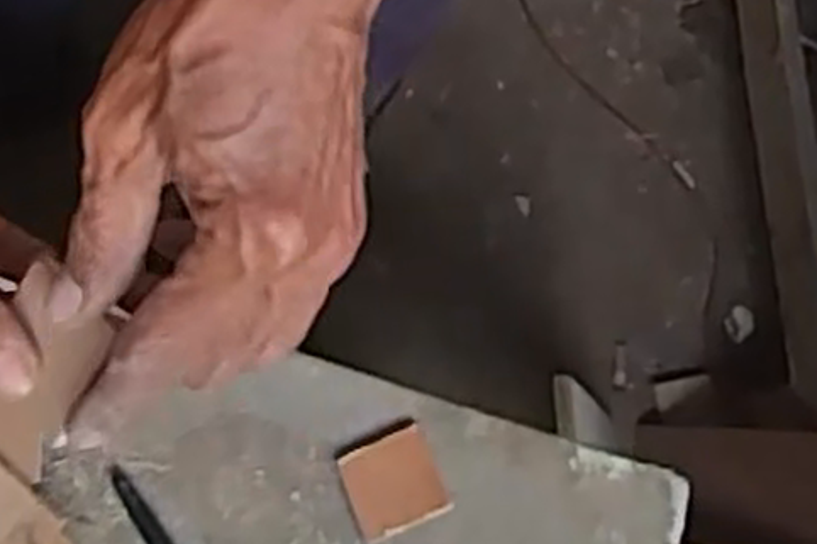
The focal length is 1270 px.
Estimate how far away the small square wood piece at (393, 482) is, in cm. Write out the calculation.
Opposite edges: (372, 438), (412, 527)
Actual size ≈ 4.2 cm
Size in the image = √((412 - 372)² + (527 - 438)²) = 98 px
Depth = focal length · actual size / size in the image = 1270 · 4.2 / 98 = 54.4 cm
